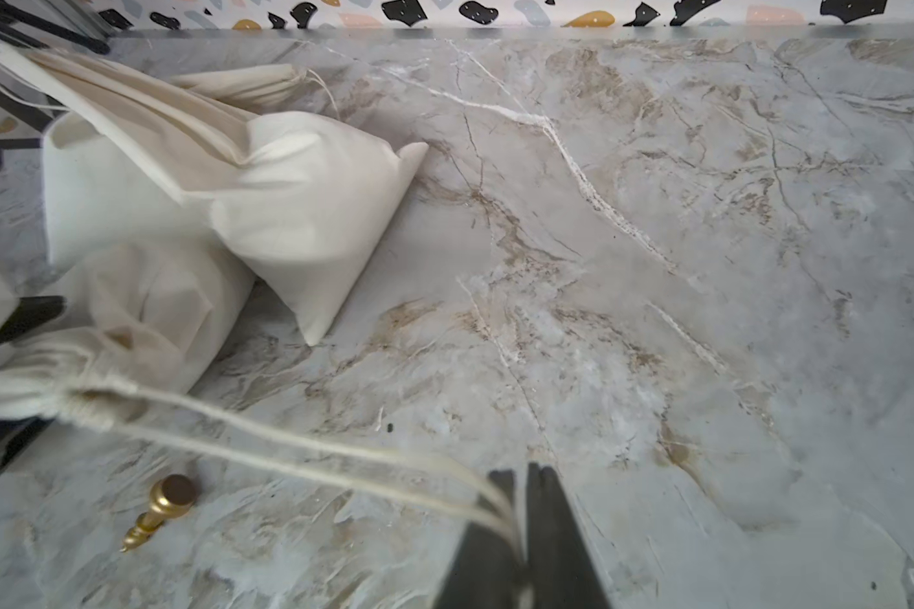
Prompt: Check: the cream cloth soil bag located at (292, 184) lies to the left of the end effector? (yes/no)
Response: yes

Prompt: Advance the TCP 43 centimeters along its approach direction: would it remain short of the cream cloth soil bag located at (292, 184)? (yes/no)
Response: no

